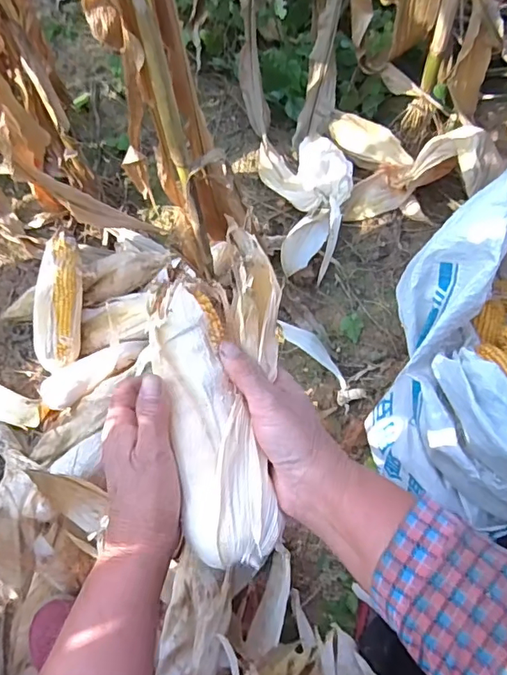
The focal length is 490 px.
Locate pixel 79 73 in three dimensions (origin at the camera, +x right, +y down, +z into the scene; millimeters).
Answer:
(-407, -620, 1158)

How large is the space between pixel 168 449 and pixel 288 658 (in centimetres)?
36.9

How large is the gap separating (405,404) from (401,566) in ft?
1.514

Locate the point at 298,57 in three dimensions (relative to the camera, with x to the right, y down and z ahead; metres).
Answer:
(0.093, -0.576, 1.013)

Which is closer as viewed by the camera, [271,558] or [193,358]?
[193,358]

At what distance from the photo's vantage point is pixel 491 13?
82.7cm

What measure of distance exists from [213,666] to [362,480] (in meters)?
0.405

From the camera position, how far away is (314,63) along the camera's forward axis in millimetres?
979

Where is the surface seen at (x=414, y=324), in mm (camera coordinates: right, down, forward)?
(218, -18, 668)

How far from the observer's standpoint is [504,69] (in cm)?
95.5

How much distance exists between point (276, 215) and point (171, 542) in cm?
72.2

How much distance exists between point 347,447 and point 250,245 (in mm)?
513

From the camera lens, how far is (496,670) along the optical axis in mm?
255

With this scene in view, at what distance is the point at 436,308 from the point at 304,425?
399 mm

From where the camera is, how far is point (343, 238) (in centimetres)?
91.8

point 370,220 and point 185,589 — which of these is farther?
point 370,220

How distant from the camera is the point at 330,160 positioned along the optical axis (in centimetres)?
89.6

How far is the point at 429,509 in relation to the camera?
0.302m

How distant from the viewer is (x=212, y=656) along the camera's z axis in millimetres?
569

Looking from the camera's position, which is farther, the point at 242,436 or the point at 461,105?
the point at 461,105

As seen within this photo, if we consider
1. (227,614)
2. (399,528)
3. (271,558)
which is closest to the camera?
(399,528)

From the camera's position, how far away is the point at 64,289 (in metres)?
0.786

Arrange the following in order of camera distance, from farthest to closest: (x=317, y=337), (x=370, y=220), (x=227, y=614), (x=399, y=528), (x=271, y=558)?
(x=370, y=220) → (x=317, y=337) → (x=271, y=558) → (x=227, y=614) → (x=399, y=528)
